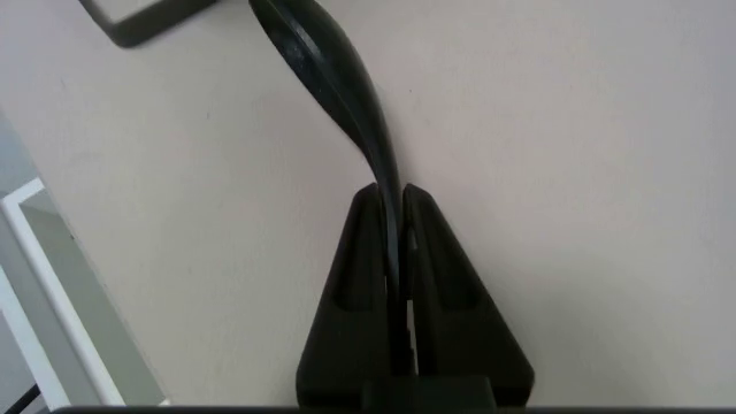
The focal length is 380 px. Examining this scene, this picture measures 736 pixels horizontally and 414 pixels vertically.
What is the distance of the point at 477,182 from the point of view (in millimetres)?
142

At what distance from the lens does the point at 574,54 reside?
163mm

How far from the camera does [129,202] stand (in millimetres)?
139

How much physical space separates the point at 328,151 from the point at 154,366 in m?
0.095

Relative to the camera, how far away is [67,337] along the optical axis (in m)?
0.389

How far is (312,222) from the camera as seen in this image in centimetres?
13.6

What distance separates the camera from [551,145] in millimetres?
148

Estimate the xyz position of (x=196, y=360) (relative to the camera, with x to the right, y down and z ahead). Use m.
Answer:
(-0.055, 0.050, 0.122)

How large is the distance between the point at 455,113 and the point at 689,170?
9.5cm

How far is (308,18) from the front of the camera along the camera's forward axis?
0.333 feet

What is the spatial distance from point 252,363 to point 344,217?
58 mm

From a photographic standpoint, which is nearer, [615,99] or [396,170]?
[396,170]

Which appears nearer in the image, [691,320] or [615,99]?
[691,320]

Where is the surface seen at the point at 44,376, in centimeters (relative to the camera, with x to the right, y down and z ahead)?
(-30.2, 15.9, 35.0)

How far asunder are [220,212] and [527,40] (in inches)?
5.91

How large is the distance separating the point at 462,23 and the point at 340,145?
0.083 metres

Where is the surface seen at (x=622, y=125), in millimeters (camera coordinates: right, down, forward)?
(107, -34, 151)

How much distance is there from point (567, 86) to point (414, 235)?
110 mm

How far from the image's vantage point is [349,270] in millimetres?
89

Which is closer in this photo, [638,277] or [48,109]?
[638,277]

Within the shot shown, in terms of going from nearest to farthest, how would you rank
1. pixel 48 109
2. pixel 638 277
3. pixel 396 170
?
pixel 396 170 → pixel 638 277 → pixel 48 109

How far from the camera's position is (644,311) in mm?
127

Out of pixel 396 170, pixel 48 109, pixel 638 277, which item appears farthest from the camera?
pixel 48 109
